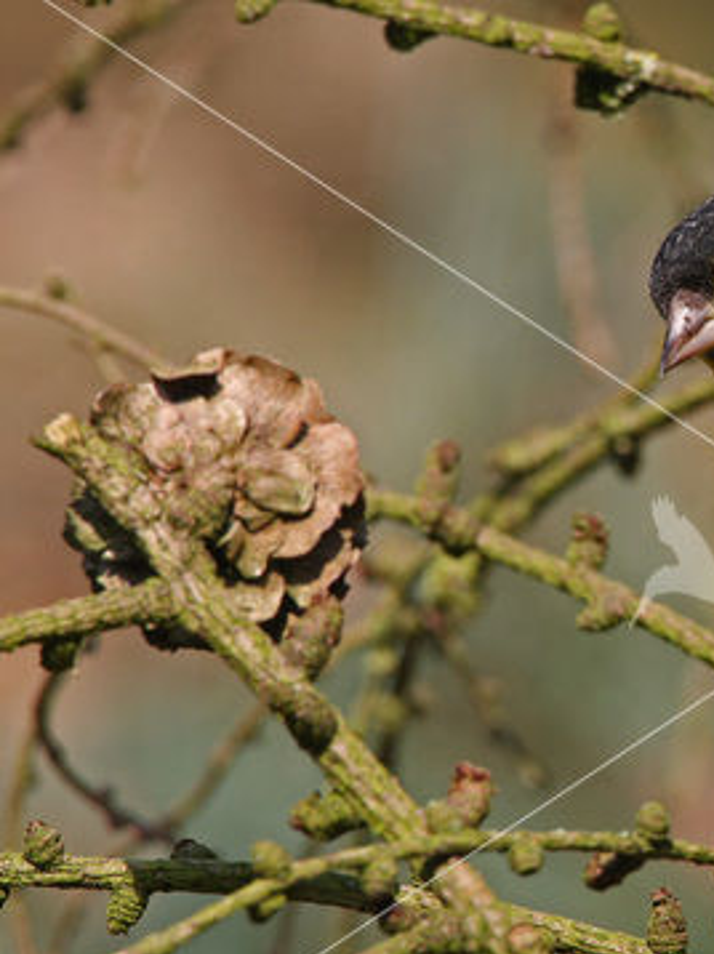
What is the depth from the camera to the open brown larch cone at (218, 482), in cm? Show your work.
Opposite edges: (66, 508), (366, 506)
Real size across the view ≈ 3.6 cm
Size in the image = sqrt((366 - 66)^2 + (508 - 506)^2) = 300 px
Focal length ≈ 32410 px
Depth = focal length * real size / size in the image = 32410 * 3.6 / 300 = 388.9 cm
